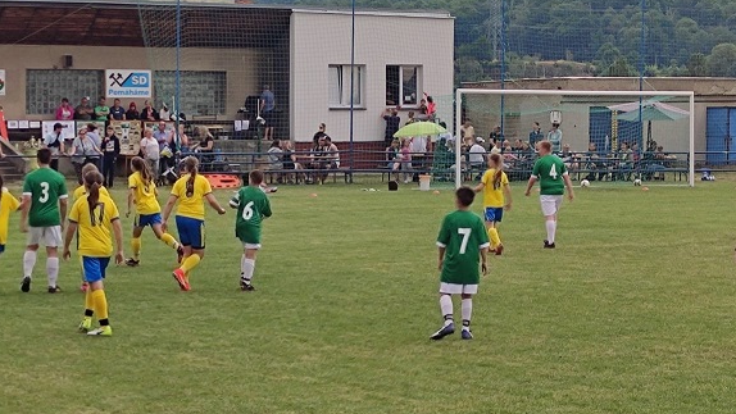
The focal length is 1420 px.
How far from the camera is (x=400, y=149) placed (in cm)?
3899

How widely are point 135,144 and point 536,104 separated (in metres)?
11.5

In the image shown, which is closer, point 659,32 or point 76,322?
point 76,322

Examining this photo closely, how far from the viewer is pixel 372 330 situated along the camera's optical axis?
14.2m

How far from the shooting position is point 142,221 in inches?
757

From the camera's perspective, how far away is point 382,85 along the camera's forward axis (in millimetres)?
41494

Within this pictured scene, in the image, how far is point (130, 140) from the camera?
3714cm

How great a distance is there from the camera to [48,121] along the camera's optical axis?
39323 millimetres

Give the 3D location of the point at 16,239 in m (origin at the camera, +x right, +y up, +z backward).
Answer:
(-5.68, -0.52, -22.79)

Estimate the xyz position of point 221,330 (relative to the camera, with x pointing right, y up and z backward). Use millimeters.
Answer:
(-1470, -1233, -14171)

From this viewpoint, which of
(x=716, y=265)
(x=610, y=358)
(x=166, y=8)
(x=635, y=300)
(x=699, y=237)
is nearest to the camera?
(x=610, y=358)

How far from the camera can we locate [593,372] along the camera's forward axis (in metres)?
12.0

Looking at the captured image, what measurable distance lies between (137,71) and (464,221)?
2830 centimetres

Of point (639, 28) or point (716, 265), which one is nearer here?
point (716, 265)

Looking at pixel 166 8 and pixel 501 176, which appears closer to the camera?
pixel 501 176

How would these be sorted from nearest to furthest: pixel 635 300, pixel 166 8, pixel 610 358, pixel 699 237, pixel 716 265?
pixel 610 358 < pixel 635 300 < pixel 716 265 < pixel 699 237 < pixel 166 8

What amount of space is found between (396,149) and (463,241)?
2583 centimetres

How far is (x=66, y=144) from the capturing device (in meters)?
38.2

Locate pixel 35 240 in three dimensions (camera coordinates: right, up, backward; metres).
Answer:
(-4.01, -0.40, -17.04)

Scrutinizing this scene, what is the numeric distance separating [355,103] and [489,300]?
2525 centimetres

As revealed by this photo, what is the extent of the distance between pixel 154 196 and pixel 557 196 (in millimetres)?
6620

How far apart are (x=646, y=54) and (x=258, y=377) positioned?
108ft

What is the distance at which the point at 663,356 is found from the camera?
1279cm
